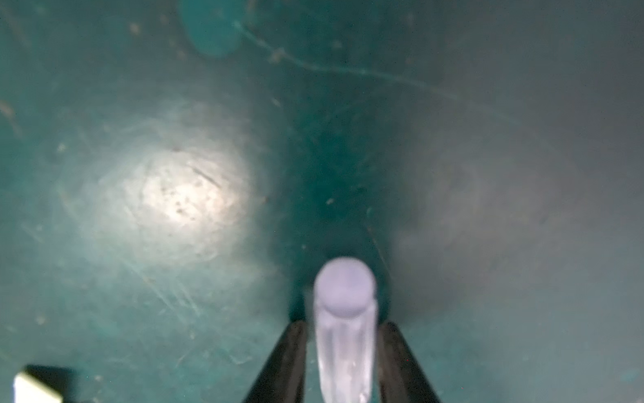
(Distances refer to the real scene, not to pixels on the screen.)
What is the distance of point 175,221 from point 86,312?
0.050m

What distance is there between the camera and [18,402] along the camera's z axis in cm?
11.6

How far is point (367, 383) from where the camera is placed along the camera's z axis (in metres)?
0.100

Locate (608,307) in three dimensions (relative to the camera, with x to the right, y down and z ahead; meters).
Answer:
(0.117, 0.040, 0.111)

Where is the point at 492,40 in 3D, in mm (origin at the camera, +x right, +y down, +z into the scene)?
(40, -35, 61)

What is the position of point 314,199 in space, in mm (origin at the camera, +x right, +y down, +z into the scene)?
(-2, -1, 79)

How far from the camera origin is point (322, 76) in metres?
0.063

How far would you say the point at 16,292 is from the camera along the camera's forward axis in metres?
0.091

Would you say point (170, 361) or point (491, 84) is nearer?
point (491, 84)

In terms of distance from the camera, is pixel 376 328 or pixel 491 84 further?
pixel 376 328

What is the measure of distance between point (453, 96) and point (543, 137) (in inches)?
1.19

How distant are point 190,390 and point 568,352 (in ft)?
0.550

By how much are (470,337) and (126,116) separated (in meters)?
0.139

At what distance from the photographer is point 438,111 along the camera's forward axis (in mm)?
69

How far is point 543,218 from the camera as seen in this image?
8.8cm

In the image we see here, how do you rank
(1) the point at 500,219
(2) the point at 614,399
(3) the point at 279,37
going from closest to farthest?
(3) the point at 279,37, (1) the point at 500,219, (2) the point at 614,399

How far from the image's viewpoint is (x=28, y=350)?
0.105 metres

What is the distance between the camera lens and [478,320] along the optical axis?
0.111 m

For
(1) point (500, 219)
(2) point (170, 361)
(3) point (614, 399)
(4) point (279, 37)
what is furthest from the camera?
(3) point (614, 399)

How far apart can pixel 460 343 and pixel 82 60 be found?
150 mm

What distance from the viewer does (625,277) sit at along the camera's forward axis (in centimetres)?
10.3

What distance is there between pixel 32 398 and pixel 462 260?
17.0 centimetres
